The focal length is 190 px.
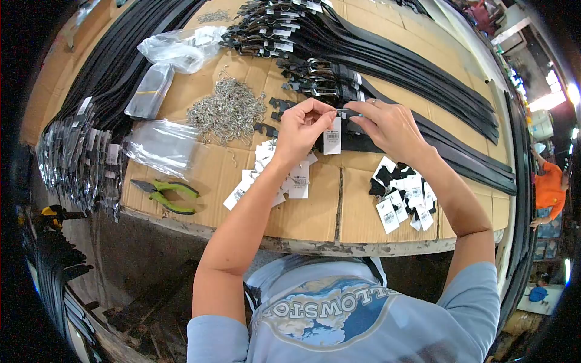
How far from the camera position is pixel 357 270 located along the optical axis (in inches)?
13.24

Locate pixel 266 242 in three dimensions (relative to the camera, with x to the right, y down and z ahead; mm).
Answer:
(-64, 118, 326)

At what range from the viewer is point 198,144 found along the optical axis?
305 millimetres

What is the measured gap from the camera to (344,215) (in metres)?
0.351

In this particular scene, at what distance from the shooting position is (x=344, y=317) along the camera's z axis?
204mm

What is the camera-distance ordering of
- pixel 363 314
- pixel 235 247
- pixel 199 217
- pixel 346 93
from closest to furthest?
pixel 363 314 → pixel 235 247 → pixel 199 217 → pixel 346 93

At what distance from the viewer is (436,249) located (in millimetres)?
384

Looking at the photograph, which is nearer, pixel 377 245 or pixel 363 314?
pixel 363 314

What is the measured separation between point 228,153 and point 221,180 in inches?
2.02

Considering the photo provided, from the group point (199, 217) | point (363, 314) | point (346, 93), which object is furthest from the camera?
point (346, 93)

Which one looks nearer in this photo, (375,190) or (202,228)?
(202,228)

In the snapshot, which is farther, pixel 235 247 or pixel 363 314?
pixel 235 247

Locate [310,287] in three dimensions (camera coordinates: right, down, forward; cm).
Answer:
(1.5, 17.2, 25.9)

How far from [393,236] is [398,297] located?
19.8cm

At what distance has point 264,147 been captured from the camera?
0.330 m

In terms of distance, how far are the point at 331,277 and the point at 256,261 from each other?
210mm

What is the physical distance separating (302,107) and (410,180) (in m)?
0.291

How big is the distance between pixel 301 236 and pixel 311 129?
0.627 ft

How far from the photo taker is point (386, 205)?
36.4 cm

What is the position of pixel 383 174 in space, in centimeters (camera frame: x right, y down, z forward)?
(17.9, -1.0, 37.6)

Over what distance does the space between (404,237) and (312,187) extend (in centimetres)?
24.9

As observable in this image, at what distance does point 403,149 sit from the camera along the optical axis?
0.757 ft

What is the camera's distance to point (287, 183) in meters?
0.336
